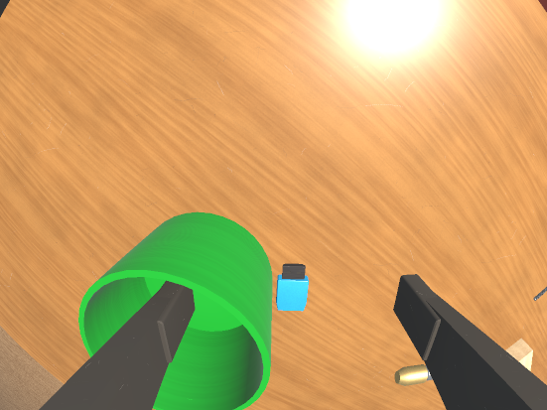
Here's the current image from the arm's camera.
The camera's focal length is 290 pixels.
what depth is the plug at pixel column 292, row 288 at 17.6 centimeters
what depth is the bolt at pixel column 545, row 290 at 18.5 centimeters
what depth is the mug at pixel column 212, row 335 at 18.6 centimeters
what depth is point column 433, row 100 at 15.4 centimeters
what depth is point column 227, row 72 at 15.3 centimeters
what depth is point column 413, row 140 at 16.1 centimeters
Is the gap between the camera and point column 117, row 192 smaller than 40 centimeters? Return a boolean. true
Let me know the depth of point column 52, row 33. 14.1 centimeters
